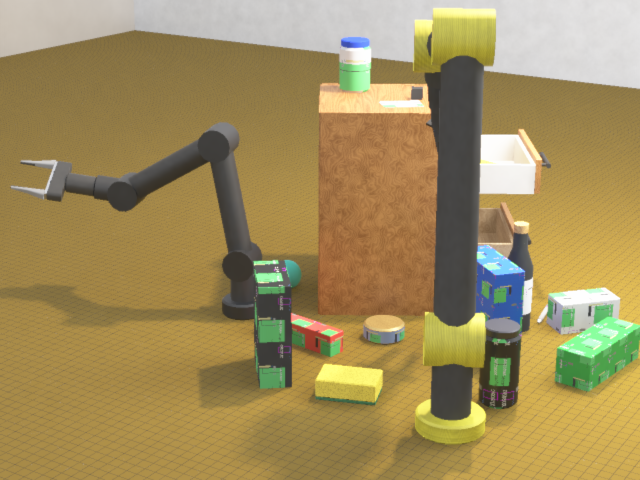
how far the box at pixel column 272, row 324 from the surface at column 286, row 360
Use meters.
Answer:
roughly 0.08 meters
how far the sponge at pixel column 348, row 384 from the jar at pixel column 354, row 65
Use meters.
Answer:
roughly 0.78 meters
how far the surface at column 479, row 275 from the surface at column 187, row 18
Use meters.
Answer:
roughly 4.00 meters
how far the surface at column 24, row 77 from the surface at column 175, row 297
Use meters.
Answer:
roughly 2.66 meters
